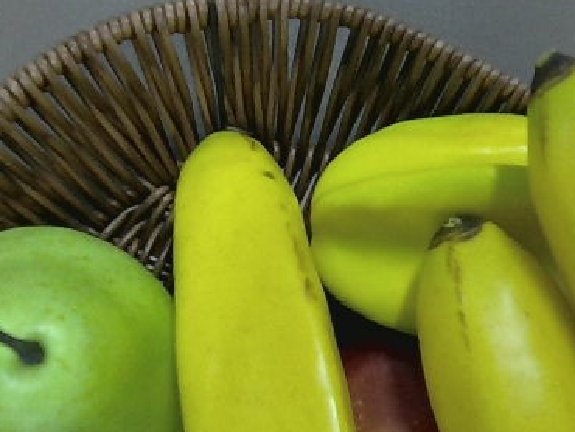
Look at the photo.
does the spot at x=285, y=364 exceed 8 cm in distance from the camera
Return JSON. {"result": true}
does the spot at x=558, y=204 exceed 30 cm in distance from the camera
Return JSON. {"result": false}
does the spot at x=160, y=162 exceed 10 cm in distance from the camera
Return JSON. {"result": true}
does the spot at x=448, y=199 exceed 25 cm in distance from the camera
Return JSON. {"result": false}
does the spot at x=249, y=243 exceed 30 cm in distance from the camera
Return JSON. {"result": false}
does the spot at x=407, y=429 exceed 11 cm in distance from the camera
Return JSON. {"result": true}
